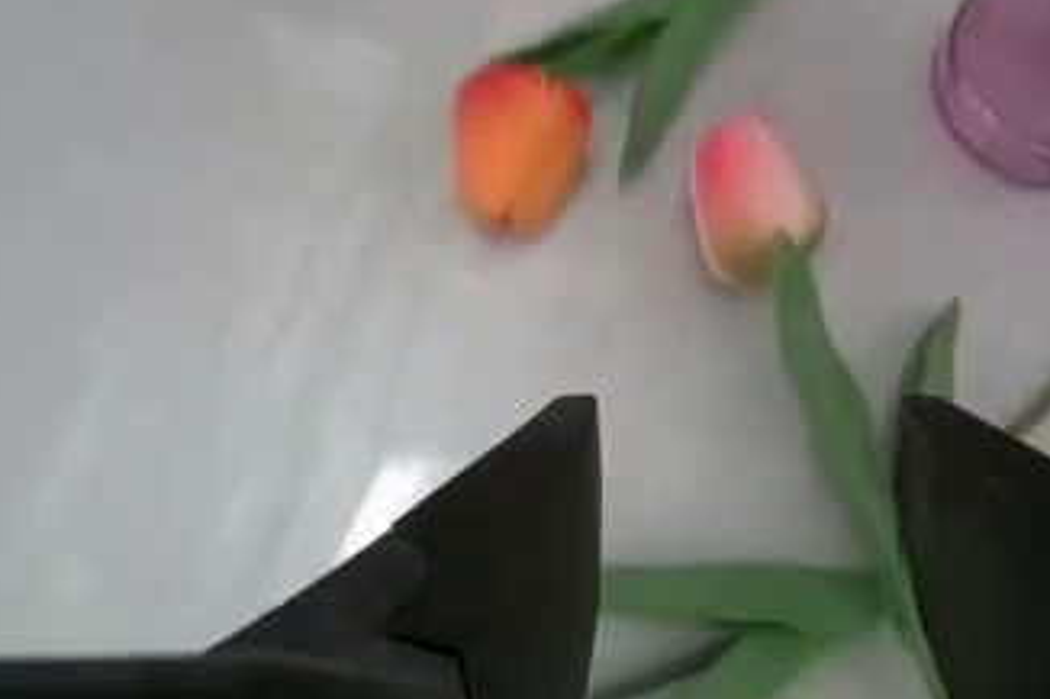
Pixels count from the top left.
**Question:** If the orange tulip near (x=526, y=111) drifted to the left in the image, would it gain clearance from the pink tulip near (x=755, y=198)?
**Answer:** Yes.

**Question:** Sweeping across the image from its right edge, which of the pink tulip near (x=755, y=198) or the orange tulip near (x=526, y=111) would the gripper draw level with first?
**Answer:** The pink tulip.

